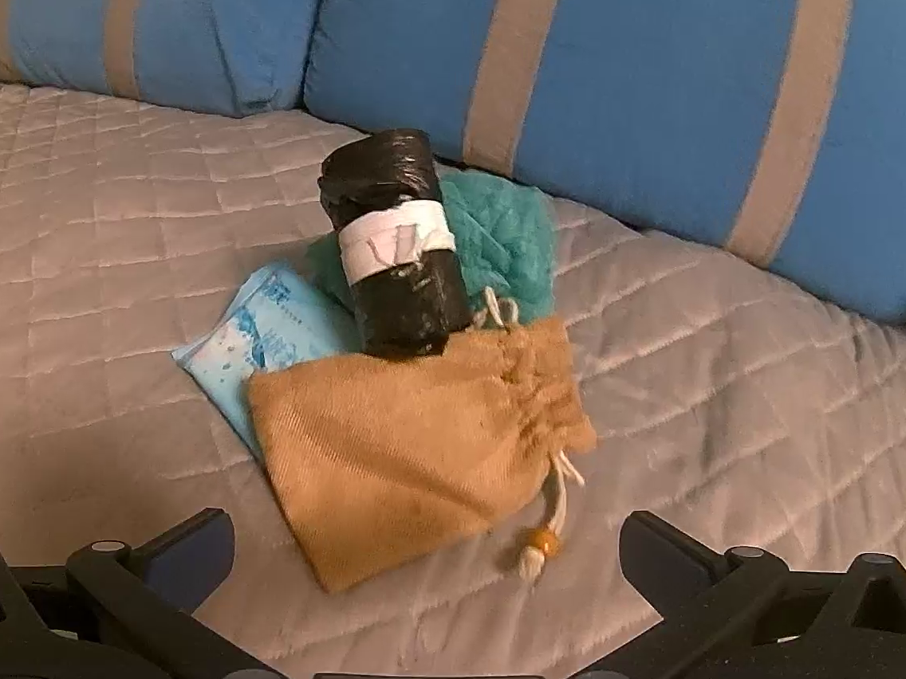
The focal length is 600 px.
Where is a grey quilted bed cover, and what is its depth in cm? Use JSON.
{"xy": [0, 287], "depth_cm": 28.8}
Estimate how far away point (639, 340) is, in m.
0.32
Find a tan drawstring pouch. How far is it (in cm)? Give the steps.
Pixel: (390, 459)
Opposite edges: (279, 502), (583, 411)
Size in pixels = √((583 − 279)² + (502 − 411)²) = 317 px
Real size ≈ 12.2 cm
Depth = focal length × real size / size in pixels = 600 × 12.2 / 317 = 23.1 cm
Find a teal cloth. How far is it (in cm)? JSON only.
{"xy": [501, 221], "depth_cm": 24.6}
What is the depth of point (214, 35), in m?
0.43
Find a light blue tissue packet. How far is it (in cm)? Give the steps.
Pixel: (279, 323)
Opposite edges: (216, 406), (330, 297)
Size in pixels = √((330 − 216)² + (406 − 297)²) = 158 px
Real size ≈ 7.0 cm
Depth = focal length × real size / size in pixels = 600 × 7.0 / 158 = 26.6 cm
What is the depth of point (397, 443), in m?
0.22
